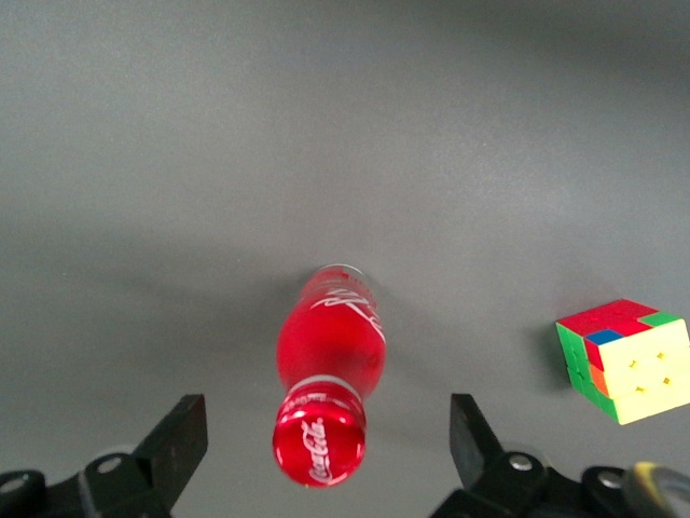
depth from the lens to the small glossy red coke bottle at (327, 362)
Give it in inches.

6.1 in.

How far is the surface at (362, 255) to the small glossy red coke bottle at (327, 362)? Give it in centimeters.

Looks like 15.4 cm.

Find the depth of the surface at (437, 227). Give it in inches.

Close to 11.8 in.

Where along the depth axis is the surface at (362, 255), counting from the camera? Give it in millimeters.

Close to 301 mm.

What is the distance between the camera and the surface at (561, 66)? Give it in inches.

Around 11.2 in.

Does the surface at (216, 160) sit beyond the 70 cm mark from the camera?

No.

